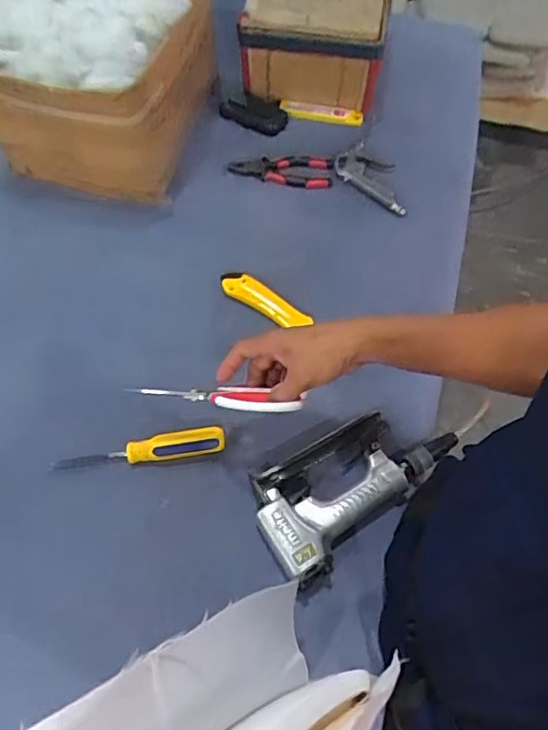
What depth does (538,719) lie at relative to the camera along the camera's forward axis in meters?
0.317

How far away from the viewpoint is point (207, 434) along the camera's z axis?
25.99 inches

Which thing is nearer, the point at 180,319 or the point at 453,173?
the point at 180,319

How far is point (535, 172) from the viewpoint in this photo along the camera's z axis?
5.529 feet

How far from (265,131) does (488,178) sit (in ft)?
3.261

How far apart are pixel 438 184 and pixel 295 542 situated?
0.602 meters

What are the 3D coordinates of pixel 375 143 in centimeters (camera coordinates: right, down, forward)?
(15.1, -33.2, 84.9)

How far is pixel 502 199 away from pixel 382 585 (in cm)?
136.6

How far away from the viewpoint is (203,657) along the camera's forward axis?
1.244 ft

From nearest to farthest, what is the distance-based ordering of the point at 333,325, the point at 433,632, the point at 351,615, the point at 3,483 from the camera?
the point at 433,632
the point at 333,325
the point at 351,615
the point at 3,483

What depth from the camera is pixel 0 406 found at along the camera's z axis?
0.730 m

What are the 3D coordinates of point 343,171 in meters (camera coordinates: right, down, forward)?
(0.102, -0.283, 0.831)

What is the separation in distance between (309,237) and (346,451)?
13.19 inches

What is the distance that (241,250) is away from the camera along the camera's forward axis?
81.2 centimetres

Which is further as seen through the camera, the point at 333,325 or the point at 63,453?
the point at 63,453

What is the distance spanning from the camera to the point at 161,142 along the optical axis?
77.1 centimetres

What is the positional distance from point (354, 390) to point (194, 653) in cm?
37.6

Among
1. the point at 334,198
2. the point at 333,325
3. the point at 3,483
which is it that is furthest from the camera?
the point at 334,198

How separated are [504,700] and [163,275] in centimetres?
61.8

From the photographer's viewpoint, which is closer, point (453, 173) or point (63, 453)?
point (63, 453)

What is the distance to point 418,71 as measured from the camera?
0.876m

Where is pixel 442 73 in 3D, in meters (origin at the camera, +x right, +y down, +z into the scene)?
(0.272, -0.470, 0.915)

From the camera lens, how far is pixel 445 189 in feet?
2.941
